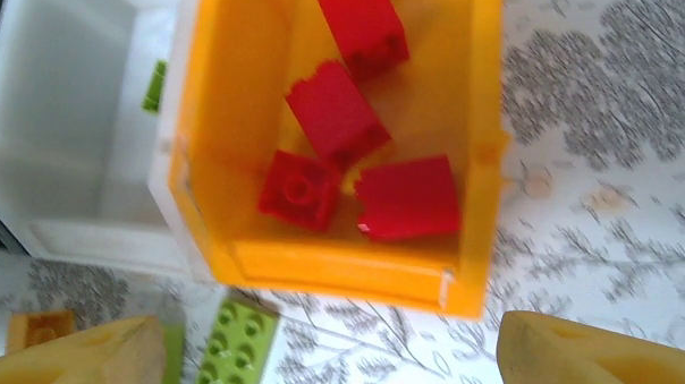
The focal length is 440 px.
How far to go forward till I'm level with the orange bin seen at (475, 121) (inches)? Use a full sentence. To be level with the orange bin seen at (475, 121), the gripper must still advance 2.6 inches.
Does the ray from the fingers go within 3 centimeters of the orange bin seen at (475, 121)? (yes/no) no
